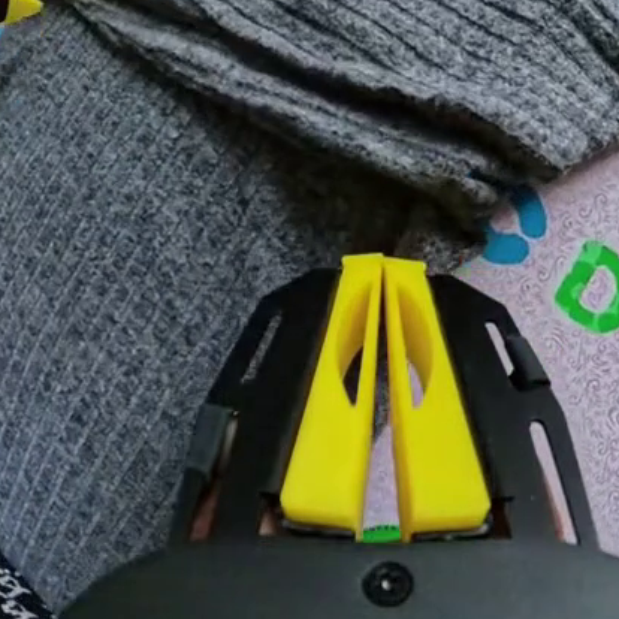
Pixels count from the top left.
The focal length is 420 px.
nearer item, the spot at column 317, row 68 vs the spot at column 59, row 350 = spot at column 317, row 68
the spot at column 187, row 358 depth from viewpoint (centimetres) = 28.0
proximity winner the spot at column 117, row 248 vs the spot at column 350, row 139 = spot at column 350, row 139
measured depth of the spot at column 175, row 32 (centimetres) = 27.9
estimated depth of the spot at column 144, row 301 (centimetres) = 29.0
